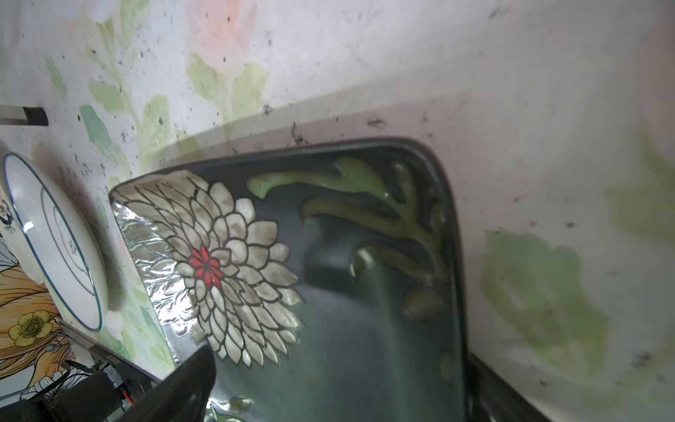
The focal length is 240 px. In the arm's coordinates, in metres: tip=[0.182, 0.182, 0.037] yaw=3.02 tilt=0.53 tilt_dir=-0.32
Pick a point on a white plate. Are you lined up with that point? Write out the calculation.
White plate: pixel (55, 227)
Spot straight below the gripper: (355, 315)
Error right in the image ≈ -0.408 m
Error up in the image ≈ -0.031 m, after correcting for the viewing angle (in raw pixels, the point is above the landing spot)
Image right, in the arm's axes = (cos(yaw), sin(yaw)) = (cos(3.02), sin(3.02)) = (-0.993, 0.121)
Image up, in the arm's axes = (-sin(yaw), cos(yaw)) = (-0.121, -0.993)
Move = error right · image right + error up · image up = -0.408 · (-0.993, 0.121) + (-0.031) · (-0.121, -0.993) = (0.409, -0.019) m
Target = tip + move = (0.182, 0.182) + (0.409, -0.019) = (0.591, 0.163) m
Distance to move = √(0.409² + (-0.019)²) = 0.409 m
Lined up (within 0.02 m)? 0.409 ≥ 0.02, so no
